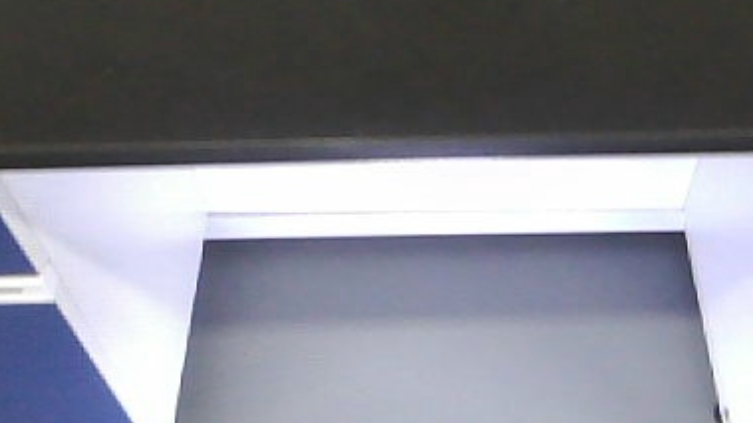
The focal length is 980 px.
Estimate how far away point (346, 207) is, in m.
1.402
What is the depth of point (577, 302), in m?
1.414
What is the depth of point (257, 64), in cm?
68.4
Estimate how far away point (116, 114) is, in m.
0.657
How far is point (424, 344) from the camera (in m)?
1.376
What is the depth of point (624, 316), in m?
1.412
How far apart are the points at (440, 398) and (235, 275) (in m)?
0.361
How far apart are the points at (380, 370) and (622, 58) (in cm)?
81.3
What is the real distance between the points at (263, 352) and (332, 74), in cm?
81.1
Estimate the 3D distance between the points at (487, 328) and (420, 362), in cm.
10.6
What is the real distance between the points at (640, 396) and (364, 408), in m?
0.376
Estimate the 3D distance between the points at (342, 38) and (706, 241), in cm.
76.1
